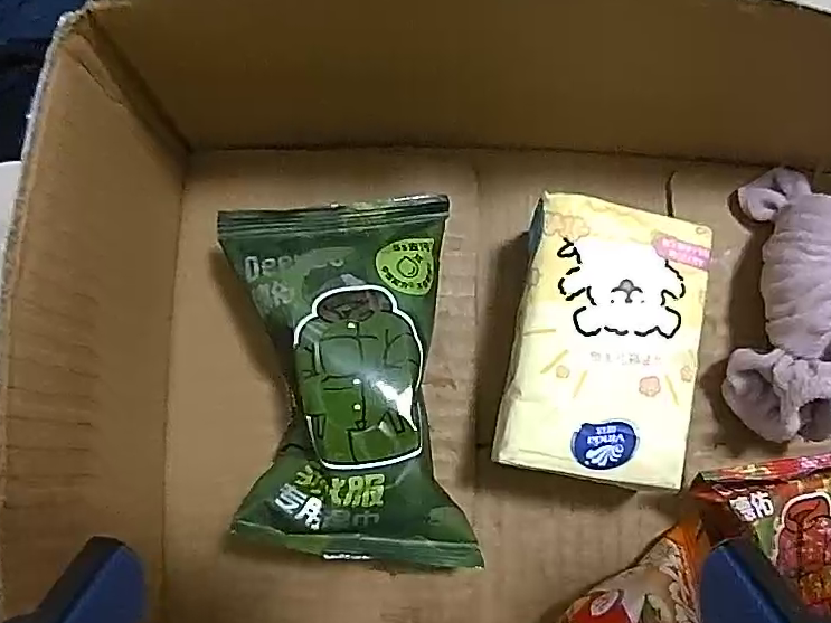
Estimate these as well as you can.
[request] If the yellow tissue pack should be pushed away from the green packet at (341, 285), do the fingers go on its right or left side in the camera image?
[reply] Left.
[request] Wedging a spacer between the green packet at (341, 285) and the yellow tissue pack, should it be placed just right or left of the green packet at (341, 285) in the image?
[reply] Right.
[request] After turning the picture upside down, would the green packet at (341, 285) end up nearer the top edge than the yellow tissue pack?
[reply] No.
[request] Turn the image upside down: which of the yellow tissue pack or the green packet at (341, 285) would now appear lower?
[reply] The green packet.
